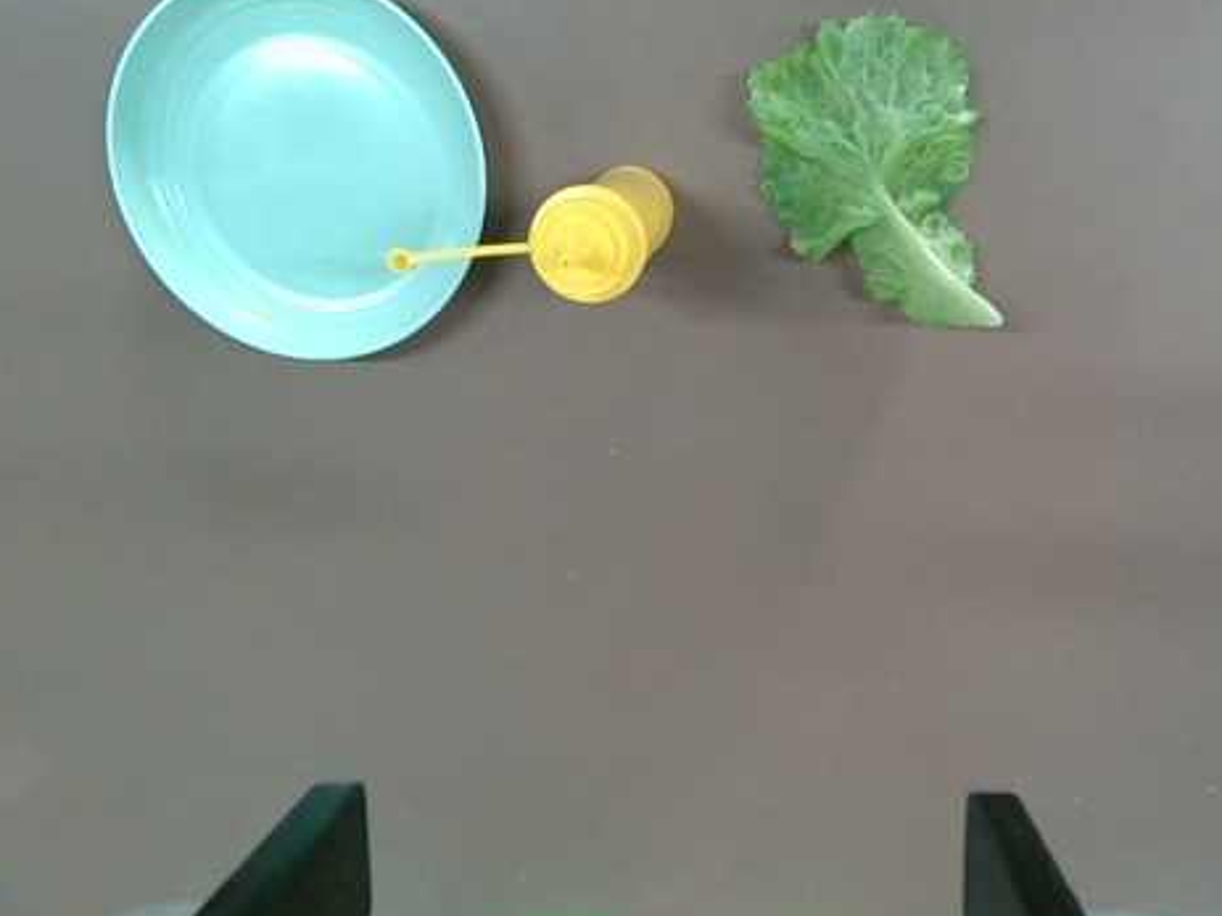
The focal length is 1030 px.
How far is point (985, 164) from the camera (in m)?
0.530
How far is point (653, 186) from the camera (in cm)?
51.1
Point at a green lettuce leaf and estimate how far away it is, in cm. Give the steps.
Location: (861, 114)
Edge pixels: (853, 19), (886, 299)
Apparent size = √((886 - 853)² + (299 - 19)²) = 282 px
True size ≈ 14.0 cm
Depth = focal length · true size / apparent size = 1030 · 14.0 / 282 = 51.1 cm
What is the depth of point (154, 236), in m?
0.541
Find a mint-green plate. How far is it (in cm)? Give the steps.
Location: (294, 128)
Edge pixels: (149, 13), (442, 306)
Apparent size = √((442 - 149)² + (306 - 13)²) = 414 px
True size ≈ 20.0 cm
Depth = focal length · true size / apparent size = 1030 · 20.0 / 414 = 49.8 cm
